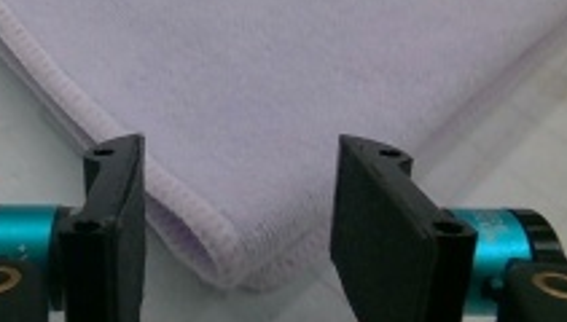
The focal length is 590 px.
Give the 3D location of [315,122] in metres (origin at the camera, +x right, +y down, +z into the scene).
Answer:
(0.008, -0.010, 0.155)

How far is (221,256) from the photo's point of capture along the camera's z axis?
0.110m

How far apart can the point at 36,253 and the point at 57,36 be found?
102mm

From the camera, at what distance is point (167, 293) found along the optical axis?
13.5cm

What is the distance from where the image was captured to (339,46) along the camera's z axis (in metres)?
0.174

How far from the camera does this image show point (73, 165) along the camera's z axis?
0.484 ft

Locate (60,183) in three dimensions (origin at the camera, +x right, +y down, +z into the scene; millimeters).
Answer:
(-58, 6, 144)

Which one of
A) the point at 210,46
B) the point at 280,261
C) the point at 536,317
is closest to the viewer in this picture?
the point at 536,317

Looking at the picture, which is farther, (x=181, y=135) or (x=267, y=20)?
(x=267, y=20)

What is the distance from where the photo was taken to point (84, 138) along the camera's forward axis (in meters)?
0.144

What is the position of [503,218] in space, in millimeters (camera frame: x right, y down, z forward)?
(31, 8, 89)

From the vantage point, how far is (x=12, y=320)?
6.0 centimetres

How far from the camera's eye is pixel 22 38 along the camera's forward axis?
15.0 centimetres

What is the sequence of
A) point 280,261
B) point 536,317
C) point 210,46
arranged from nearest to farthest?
point 536,317 → point 280,261 → point 210,46

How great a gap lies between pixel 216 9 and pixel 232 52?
17 mm

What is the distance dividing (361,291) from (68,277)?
4.7cm

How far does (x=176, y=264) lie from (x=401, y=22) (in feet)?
0.319

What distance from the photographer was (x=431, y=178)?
162 mm

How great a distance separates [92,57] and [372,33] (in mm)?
82

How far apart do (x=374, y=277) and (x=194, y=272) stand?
5.9cm

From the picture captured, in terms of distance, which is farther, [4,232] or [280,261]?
[280,261]

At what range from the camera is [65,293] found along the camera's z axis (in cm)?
7.2

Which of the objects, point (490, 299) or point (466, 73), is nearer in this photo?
point (490, 299)
